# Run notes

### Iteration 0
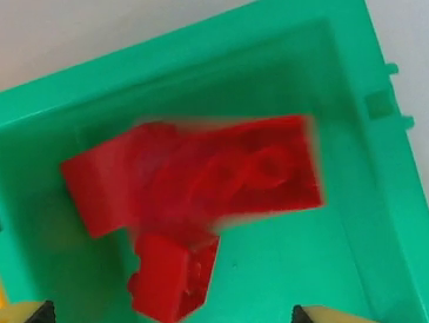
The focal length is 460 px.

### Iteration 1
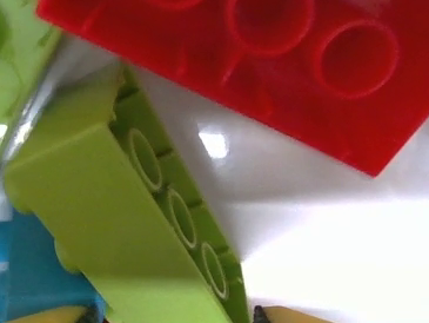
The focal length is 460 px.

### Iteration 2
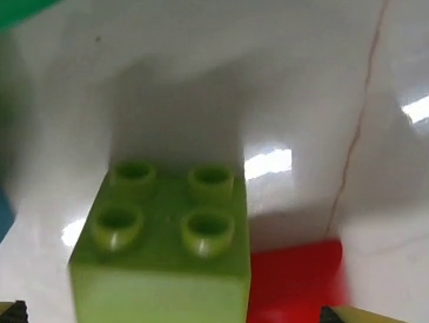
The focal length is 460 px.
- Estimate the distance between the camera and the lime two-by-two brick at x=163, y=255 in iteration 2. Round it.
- It's roughly 3 inches from the lens.
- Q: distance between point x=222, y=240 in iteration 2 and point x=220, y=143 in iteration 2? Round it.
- Straight line: 1 inch.

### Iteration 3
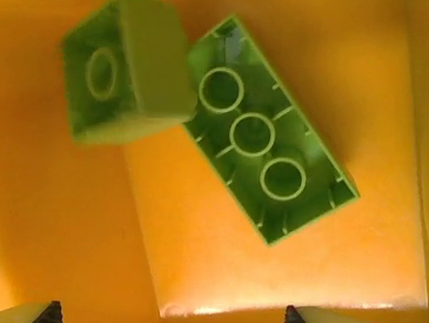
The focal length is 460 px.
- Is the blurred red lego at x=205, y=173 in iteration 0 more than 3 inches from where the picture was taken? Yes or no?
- yes
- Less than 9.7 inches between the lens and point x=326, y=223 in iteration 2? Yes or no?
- yes

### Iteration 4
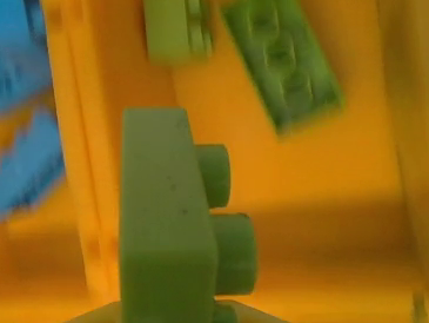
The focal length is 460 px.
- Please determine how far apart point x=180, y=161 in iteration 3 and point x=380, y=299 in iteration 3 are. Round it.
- Straight line: 3 inches.
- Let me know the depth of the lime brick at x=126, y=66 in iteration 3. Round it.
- The depth is 4 inches.
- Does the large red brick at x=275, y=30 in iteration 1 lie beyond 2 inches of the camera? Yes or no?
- yes
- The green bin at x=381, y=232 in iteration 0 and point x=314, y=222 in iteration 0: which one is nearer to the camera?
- The green bin at x=381, y=232 in iteration 0 is the nearer one.
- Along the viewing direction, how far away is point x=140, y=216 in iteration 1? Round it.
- 3 inches from the camera.
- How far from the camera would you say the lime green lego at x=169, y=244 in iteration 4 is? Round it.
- About 2 inches from the camera.
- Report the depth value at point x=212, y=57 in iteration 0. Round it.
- The camera is 5 inches from point x=212, y=57 in iteration 0.
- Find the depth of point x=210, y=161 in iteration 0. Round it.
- 6 inches.
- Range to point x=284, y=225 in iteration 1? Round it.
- Close to 5 inches.
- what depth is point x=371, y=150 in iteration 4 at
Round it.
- It's about 8 inches away.
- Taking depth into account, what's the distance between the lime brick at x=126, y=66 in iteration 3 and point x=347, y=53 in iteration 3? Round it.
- My estimate is 3 inches.
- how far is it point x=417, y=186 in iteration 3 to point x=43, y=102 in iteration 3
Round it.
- About 5 inches, straight-line.
